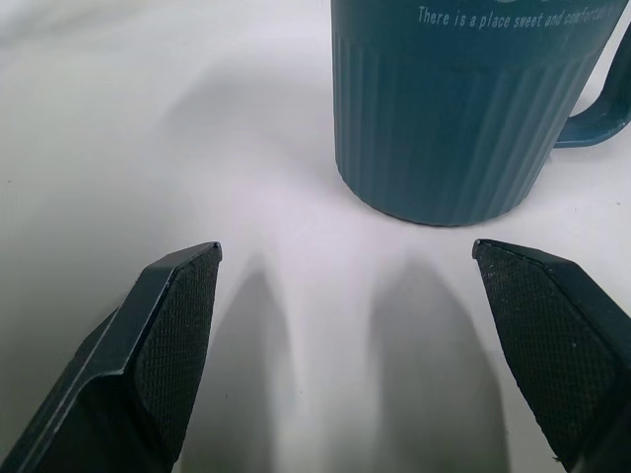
Compared with the point at <525, 61>, is the point at <484, 163> farther from the camera? True or false?
true
How much further away from here is the point at <372, 131> than the point at <558, 375>? A rough figure will do.
2 inches
Depth of the point at <460, 311> from the viewer? A rough figure will do.
4 inches
Where along the depth axis is the point at <535, 216>, counting from the camera? A rough figure will do.
5 inches
